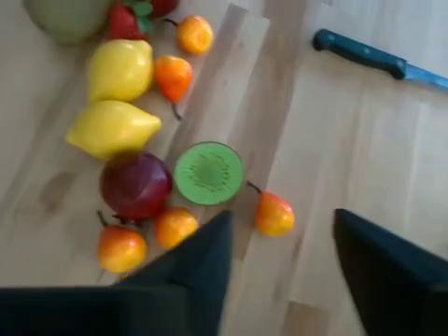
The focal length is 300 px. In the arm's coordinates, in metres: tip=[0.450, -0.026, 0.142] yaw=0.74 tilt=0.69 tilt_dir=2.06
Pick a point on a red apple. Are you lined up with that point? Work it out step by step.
Red apple: pixel (136, 185)
Going straight down, the gripper lands at: (237, 244)
Gap right in the image ≈ -0.074 m
Gap up in the image ≈ 0.034 m
Image right, in the arm's axes = (cos(yaw), sin(yaw)) = (cos(0.74), sin(0.74)) = (0.738, 0.674)
Image up, in the arm's axes = (-sin(yaw), cos(yaw)) = (-0.674, 0.738)
Move = gap right × image right + gap up × image up = -0.074 × (0.738, 0.674) + 0.034 × (-0.674, 0.738) = (-0.078, -0.025) m
New position = tip + move = (0.450, -0.026) + (-0.078, -0.025) = (0.372, -0.051) m
Distance to move = √((-0.078)² + (-0.025)²) = 0.082 m
Lined up (within 0.02 m)? 0.082 ≥ 0.02, so no
